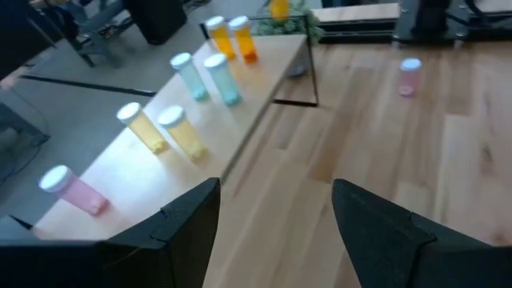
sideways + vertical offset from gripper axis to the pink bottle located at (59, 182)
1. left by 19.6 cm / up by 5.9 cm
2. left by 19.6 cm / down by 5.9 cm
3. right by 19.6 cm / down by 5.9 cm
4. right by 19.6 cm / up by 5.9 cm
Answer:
2
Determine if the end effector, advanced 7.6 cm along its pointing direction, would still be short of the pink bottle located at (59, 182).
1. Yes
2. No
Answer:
1
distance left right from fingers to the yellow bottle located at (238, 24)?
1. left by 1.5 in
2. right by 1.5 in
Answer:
1
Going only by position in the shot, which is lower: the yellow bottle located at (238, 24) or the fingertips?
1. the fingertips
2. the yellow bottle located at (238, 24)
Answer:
1
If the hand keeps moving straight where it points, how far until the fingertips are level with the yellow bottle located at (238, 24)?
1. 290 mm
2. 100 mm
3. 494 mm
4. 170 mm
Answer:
1
